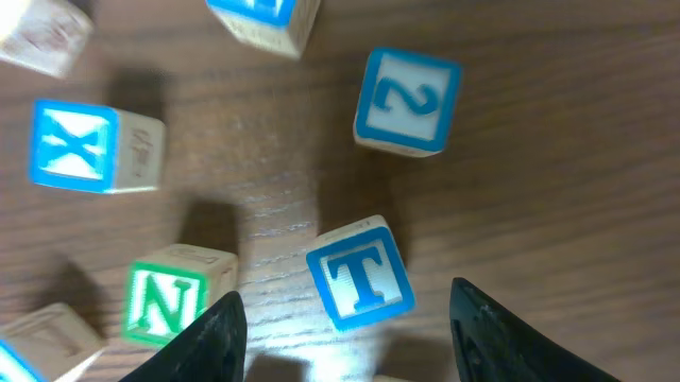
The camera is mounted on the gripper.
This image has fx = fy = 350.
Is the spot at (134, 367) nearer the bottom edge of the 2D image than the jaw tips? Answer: Yes.
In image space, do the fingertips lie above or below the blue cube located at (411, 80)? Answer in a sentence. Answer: The fingertips appear below the blue cube located at (411, 80) in the image.
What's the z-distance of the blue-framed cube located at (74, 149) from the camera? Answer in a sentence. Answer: The distance from the camera to the blue-framed cube located at (74, 149) comes out to 12.1 centimetres.
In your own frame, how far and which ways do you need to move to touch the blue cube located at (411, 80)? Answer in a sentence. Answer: The arm brings its fingertips to the blue cube located at (411, 80) by translating the gripper 2.5 centimetres to the right, 5.7 centimetres up and 4.7 centimetres forward.
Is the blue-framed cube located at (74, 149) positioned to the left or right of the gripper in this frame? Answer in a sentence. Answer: For alignment with the blue-framed cube located at (74, 149), the direction of travel is left.
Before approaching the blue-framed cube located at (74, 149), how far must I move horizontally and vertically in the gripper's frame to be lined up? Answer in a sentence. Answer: To center the blue-framed cube located at (74, 149) on the tool axis, the gripper moves 9.3 centimetres to the left and 3.4 centimetres up.
